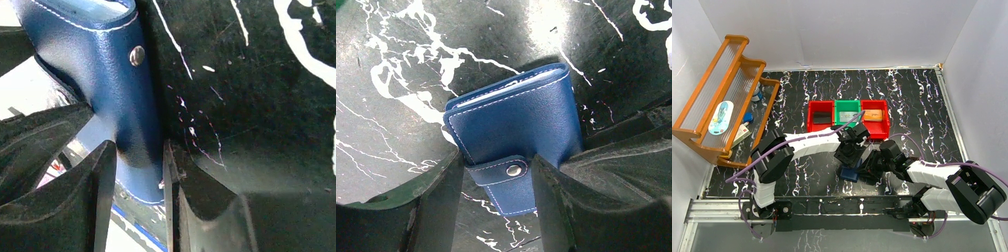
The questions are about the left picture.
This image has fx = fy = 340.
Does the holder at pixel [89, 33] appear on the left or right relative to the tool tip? Left
